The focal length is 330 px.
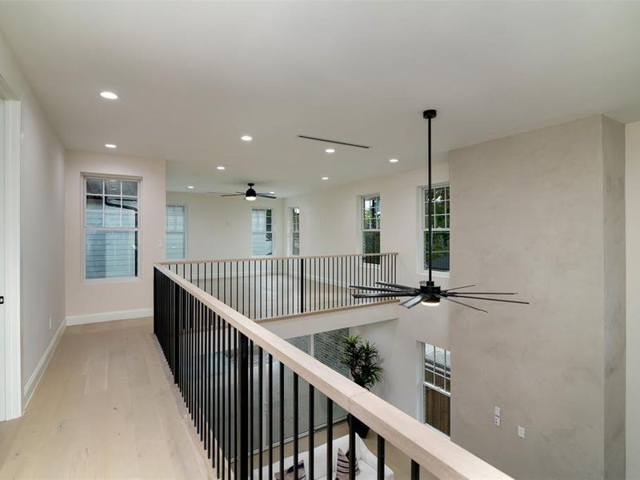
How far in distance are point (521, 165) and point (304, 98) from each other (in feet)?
9.39

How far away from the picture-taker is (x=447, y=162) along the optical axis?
18.3 ft

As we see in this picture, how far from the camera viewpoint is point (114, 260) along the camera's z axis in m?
5.32

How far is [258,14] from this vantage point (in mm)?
1923

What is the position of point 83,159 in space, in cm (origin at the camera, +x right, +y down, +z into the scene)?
(-355, -121, 501)

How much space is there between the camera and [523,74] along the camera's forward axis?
258 centimetres

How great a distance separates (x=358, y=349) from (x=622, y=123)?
5.67m

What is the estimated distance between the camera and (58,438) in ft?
7.29

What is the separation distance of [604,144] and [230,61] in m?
3.74

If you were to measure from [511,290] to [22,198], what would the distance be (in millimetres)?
5100

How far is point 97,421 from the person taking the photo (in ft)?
7.94

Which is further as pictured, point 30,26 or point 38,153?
point 38,153

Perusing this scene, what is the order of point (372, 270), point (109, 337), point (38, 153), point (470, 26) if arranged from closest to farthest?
1. point (470, 26)
2. point (38, 153)
3. point (109, 337)
4. point (372, 270)

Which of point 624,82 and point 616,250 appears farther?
point 616,250

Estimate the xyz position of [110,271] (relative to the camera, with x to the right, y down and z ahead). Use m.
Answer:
(-3.34, 0.50, 5.29)

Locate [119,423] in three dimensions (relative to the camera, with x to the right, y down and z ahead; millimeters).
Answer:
(-1437, 1316, 2388)

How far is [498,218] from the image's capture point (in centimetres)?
435

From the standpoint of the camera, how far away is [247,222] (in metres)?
10.5

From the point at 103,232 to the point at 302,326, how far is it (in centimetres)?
349

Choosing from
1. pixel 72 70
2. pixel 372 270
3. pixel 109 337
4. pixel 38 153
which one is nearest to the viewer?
pixel 72 70

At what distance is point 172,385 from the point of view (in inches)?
118

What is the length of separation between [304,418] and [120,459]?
5.26 m

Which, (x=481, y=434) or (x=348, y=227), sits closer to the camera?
(x=481, y=434)
